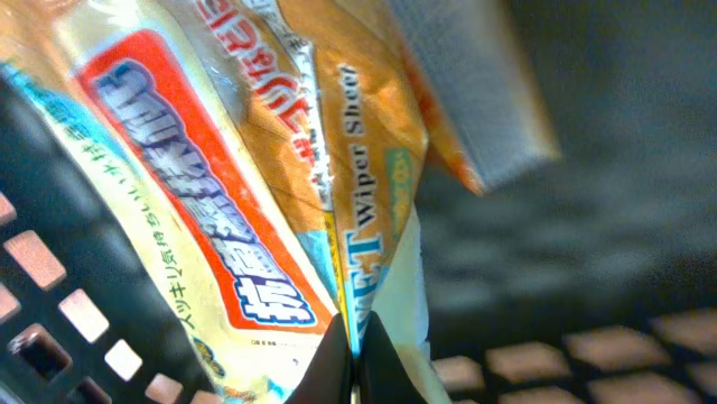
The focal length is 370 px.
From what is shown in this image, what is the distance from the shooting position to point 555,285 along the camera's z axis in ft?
0.563

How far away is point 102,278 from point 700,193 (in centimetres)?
27.4

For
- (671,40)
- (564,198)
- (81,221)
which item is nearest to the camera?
(671,40)

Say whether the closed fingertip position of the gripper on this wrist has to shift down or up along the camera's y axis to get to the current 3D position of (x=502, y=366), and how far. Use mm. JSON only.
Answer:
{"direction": "down", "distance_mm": 42}

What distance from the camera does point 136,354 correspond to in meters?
0.192

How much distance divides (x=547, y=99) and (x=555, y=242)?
0.065m

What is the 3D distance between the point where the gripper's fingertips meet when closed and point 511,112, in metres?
0.101

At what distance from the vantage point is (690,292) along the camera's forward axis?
158mm

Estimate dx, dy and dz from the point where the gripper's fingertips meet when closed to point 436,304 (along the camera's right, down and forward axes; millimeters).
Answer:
(40, 18, 88)

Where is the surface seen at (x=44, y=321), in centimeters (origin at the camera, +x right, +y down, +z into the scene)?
(-14.2, 5.4, 16.3)

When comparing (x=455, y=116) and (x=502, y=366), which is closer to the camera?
(x=455, y=116)

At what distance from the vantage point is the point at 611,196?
15.0 centimetres

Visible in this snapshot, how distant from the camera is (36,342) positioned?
6.28 inches

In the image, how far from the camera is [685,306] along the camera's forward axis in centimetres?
15.7

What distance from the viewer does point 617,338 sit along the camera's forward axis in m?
0.159

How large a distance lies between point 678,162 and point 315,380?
0.161m

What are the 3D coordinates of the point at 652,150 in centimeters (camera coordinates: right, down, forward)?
(11.4, -2.0, 14.0)

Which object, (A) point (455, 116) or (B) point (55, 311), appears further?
(B) point (55, 311)

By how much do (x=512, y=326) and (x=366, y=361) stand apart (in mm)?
133

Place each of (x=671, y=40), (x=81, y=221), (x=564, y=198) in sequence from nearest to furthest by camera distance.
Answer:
(x=671, y=40) → (x=564, y=198) → (x=81, y=221)

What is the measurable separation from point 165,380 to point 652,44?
0.269m

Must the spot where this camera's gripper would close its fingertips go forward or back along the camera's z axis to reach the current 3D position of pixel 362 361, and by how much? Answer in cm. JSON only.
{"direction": "back", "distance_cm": 2.3}

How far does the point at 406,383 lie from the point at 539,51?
12.2 cm

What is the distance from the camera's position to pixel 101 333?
18.1 centimetres

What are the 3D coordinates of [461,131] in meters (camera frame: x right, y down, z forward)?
(0.040, -0.028, 0.143)

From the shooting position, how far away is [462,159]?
14.9 centimetres
